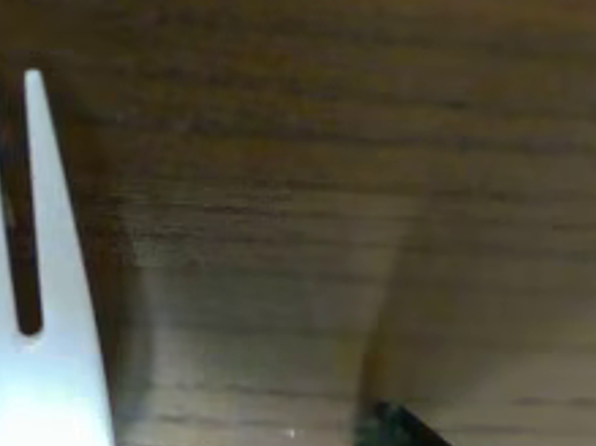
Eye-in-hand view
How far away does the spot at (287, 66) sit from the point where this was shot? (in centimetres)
8.2cm
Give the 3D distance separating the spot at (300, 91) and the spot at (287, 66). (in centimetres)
0.3cm
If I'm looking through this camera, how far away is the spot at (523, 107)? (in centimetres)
8.9cm
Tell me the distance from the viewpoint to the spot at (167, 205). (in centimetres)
8.7cm
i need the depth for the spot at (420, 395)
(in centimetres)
10.4cm
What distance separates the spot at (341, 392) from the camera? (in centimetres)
10.2cm
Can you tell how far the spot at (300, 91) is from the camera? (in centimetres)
8.4cm
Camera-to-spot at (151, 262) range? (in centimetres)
9.0cm
